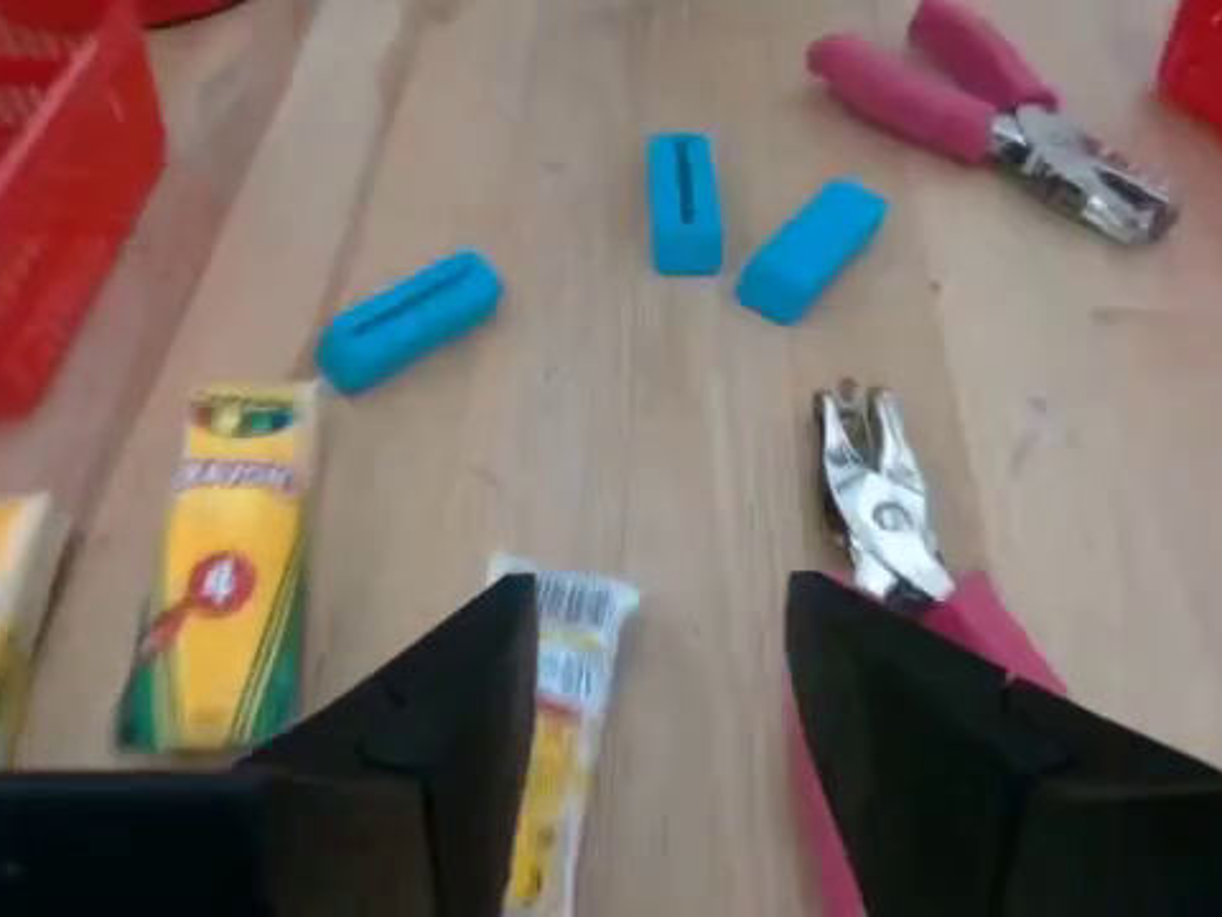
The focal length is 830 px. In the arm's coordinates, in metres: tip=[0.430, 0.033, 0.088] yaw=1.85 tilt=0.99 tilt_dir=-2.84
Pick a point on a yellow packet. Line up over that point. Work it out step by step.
Yellow packet: pixel (566, 714)
Spot straight below the gripper: (644, 788)
Error right in the picture ~ -0.016 m
Error up in the picture ~ 0.010 m
Picture right, in the arm's axes = (cos(yaw), sin(yaw)) = (cos(1.85), sin(1.85)) = (-0.276, 0.961)
Picture up, in the arm's axes = (-sin(yaw), cos(yaw)) = (-0.961, -0.276)
Move = error right * picture right + error up * picture up = -0.016 * (-0.276, 0.961) + 0.010 * (-0.961, -0.276) = (-0.005, -0.018) m
Goal = tip + move = (0.430, 0.033) + (-0.005, -0.018) = (0.425, 0.015) m
Length of the move = sqrt((-0.005)**2 + (-0.018)**2) = 0.019 m
Lined up before the move (within 0.02 m)? 0.019 < 0.02, so yes
